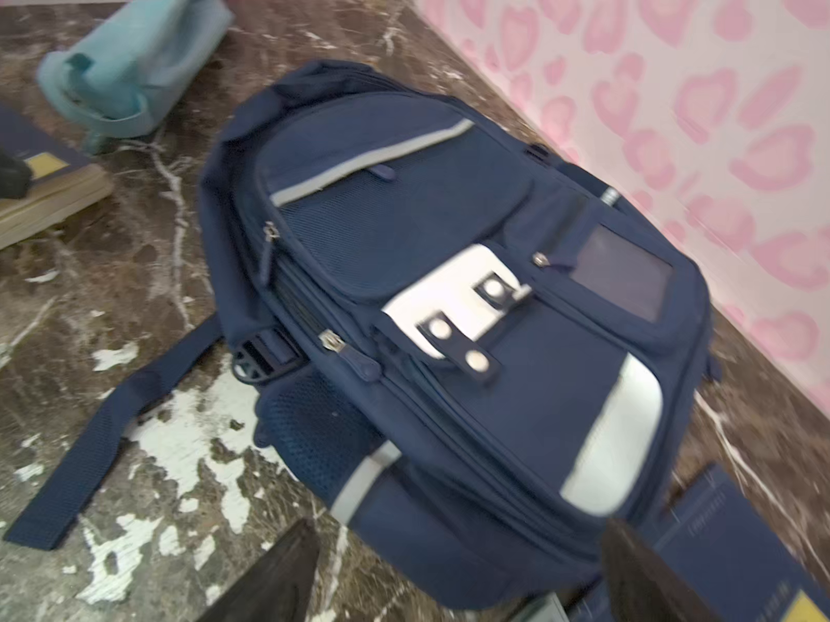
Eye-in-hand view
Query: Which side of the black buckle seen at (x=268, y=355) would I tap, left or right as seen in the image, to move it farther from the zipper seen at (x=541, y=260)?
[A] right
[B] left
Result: A
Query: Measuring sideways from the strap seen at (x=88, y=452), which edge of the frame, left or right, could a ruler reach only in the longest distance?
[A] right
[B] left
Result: A
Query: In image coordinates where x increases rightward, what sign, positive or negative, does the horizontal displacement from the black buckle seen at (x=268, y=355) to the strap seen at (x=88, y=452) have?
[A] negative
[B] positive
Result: A
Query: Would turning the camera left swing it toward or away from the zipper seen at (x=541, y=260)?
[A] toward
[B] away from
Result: B
